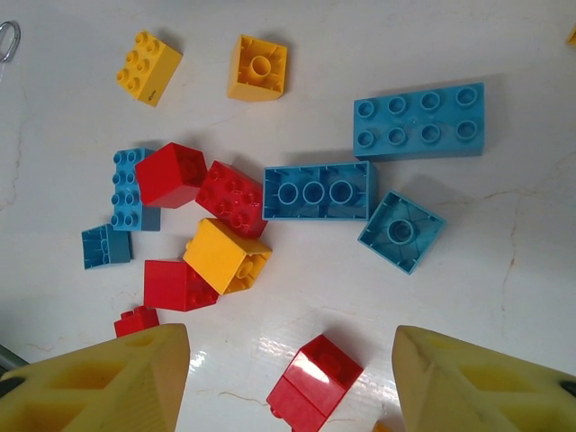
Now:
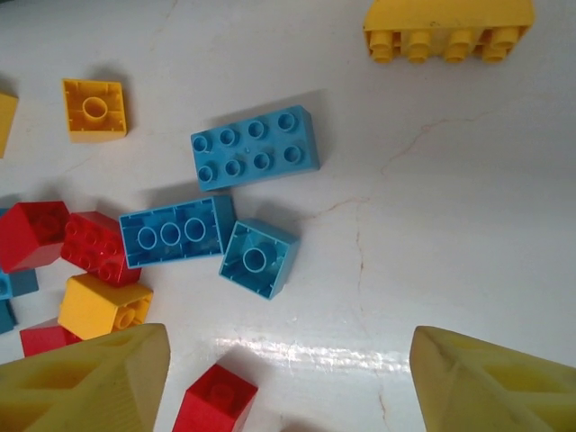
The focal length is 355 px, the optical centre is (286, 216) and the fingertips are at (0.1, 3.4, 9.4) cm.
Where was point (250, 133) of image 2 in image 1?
[423, 104]
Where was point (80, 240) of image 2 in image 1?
[218, 187]
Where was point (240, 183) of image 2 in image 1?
[399, 153]
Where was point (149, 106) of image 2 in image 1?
[308, 73]
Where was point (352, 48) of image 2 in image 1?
[546, 34]
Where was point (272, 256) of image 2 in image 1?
[419, 231]
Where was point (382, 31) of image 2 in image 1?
out of view
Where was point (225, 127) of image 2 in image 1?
[396, 96]
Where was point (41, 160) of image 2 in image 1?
[190, 112]
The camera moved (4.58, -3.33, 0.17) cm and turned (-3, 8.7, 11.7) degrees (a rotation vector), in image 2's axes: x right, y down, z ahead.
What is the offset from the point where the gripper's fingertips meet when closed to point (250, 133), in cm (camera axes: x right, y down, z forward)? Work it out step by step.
In image 1: (423, 104)
Lens distortion: small
With the camera's turn undone = (423, 104) rotated by (3, -8.7, -11.7) degrees = (340, 69)
Parallax in x = 340 - 250 = 90 px
Pixels from centre = 340 - 286 = 54 px
Depth = (focal length * move right - pixels from centre * move ahead) / parallax = (355 * 4.58 - 54 * 0.17) / 90 = (1625.9 - 9.18) / 90 = 1616.72 / 90 = 18.0 cm
Right of the camera = (x - centre x) * depth / focal length = (250 - 286) * 18.0 / 355 = -1.8 cm
Down from the camera = (y - centre y) * depth / focal length = (133 - 216) * 18.0 / 355 = -4.2 cm
Offset = (right, down, depth) - fingertips = (-1.8, -4.2, 18.0) - (0.1, 3.4, 9.4) = (-1.9, -7.6, 8.6) cm
Between the fingers? no
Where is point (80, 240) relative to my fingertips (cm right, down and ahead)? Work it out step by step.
In image 1: (218, 187)
Lens distortion: small
With the camera's turn undone = (218, 187) rotated by (3, -8.7, -11.7) degrees = (153, 187)
Parallax in x = 153 - 80 = 73 px
Pixels from centre = 153 - 286 = -133 px
Depth = (focal length * move right - pixels from centre * move ahead) / parallax = (355 * 4.58 - (-133) * 0.17) / 73 = (1625.9 - (-22.61)) / 73 = 1648.51 / 73 = 22.6 cm
Right of the camera = (x - centre x) * depth / focal length = (80 - 286) * 22.6 / 355 = -13.1 cm
Down from the camera = (y - centre y) * depth / focal length = (240 - 216) * 22.6 / 355 = 1.5 cm
Offset = (right, down, depth) - fingertips = (-13.1, 1.5, 22.6) - (0.1, 3.4, 9.4) = (-13.2, -1.9, 13.2) cm
Between the fingers? no
